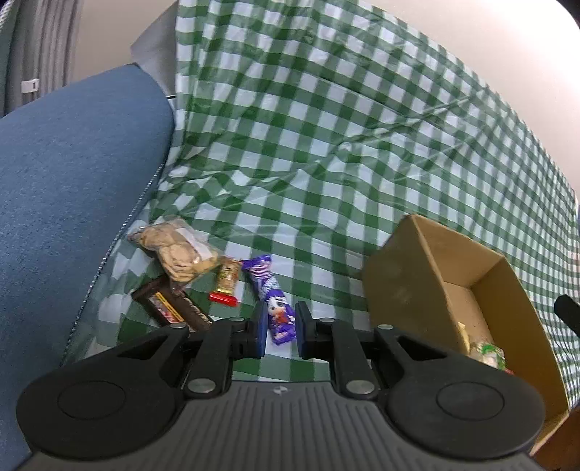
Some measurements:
**which one closer to camera, the biscuit bag at (x=178, y=249) or the blue cushion at (x=72, y=181)?**
The blue cushion

**I need to know if the checked cloth at (x=326, y=145) is closer than 900 mm to the camera. Yes or no?**
Yes

**For the surface at (x=361, y=126) and the cardboard box at (x=398, y=282), which is farther from the camera?**
The surface at (x=361, y=126)

